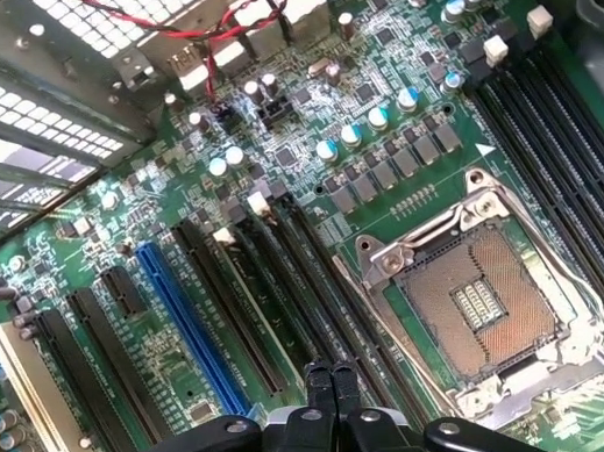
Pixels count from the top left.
Query: What's the depth to the bare processor socket seen at (483, 305)? Use a full sentence.
Result: Relative to the camera, the bare processor socket seen at (483, 305) sits at a depth of 197 mm.
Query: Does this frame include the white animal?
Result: No.
